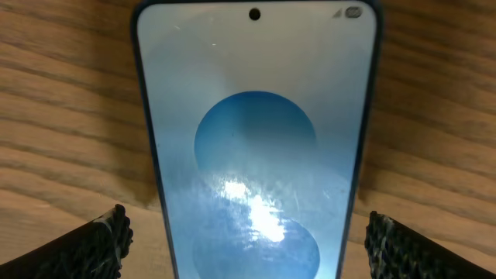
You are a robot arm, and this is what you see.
<question>Side offset from my fingertips to the phone at pixel (257, 68)?</question>
<answer>Looks like 0.3 centimetres to the right.</answer>
<question>How big a vertical shift, in the gripper frame, aims the gripper at the phone at pixel (257, 68)?</question>
<answer>Approximately 5.8 centimetres up.</answer>
<question>The phone at pixel (257, 68): how far in front of the fingers, along the direction the hand points?</question>
<answer>0.8 centimetres ahead.</answer>
